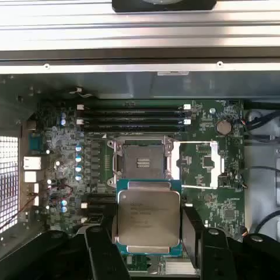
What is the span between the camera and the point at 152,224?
16.0 centimetres

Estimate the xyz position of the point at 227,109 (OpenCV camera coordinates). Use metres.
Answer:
(0.124, -0.043, 0.332)

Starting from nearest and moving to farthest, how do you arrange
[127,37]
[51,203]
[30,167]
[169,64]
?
[169,64]
[30,167]
[51,203]
[127,37]

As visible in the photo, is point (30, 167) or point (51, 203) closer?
point (30, 167)

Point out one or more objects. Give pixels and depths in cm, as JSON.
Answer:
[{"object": "cpu", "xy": [148, 219], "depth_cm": 16.0}, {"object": "green circuit board", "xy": [218, 193], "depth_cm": 32.9}]

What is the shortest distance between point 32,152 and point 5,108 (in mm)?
108

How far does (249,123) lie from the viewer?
13.42 inches

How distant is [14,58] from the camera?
0.181 m

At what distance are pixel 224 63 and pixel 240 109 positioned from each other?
17.0cm

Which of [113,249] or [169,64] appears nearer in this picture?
[113,249]

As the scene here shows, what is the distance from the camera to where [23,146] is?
302 millimetres

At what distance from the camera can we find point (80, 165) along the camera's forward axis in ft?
1.074

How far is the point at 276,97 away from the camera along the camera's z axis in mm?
325

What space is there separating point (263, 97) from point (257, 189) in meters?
0.135

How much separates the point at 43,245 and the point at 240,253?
0.083m

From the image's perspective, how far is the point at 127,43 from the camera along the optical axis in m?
0.355

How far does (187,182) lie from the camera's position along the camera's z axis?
0.329 m

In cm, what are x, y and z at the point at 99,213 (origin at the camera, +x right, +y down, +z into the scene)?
(-5.7, 10.4, 32.3)
